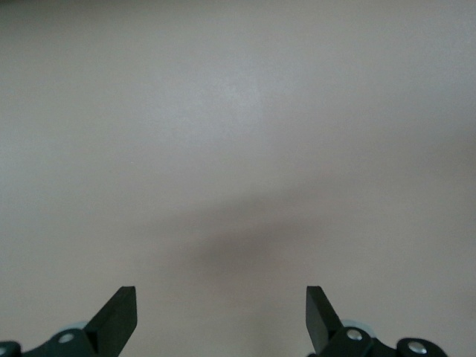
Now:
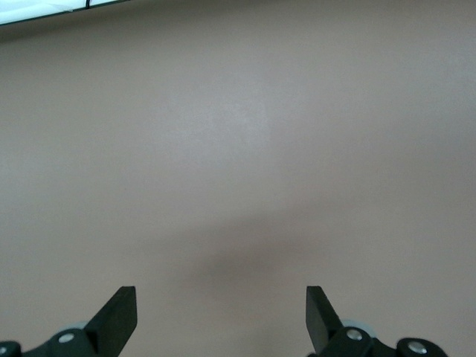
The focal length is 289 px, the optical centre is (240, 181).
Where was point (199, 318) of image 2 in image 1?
[193, 303]
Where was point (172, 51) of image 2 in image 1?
[154, 21]
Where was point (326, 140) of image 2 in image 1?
[322, 116]
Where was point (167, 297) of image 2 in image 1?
[159, 283]
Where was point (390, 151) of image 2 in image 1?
[390, 126]
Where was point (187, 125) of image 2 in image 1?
[173, 102]
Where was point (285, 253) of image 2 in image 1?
[280, 235]
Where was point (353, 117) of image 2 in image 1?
[351, 90]
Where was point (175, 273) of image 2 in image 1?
[166, 258]
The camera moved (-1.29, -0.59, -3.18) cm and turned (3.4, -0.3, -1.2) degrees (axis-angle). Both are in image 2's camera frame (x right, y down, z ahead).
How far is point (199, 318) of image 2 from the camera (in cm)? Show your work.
In image 1: (193, 303)
Lens distortion: small
Corrected for the turn = (193, 303) rotated by (-3.4, 0.3, 1.2) degrees = (190, 323)
Disparity in x = 190 - 199 = -9 px, too small to triangulate
Depth ~ 62.0 cm
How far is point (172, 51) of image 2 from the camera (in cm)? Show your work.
In image 1: (154, 21)
Lens distortion: small
Corrected for the turn = (154, 21) rotated by (-3.4, 0.3, 1.2) degrees = (161, 41)
Disparity in x = 161 - 172 = -11 px
Pixels from centre = 161 - 240 = -79 px
Depth = (focal length * move right - pixels from centre * move ahead) / disparity = (289 * (-1.29) - (-79) * (-3.18)) / (-11) = (-372.81 - 251.22) / (-11) = -624.03 / (-11) = 56.7 cm
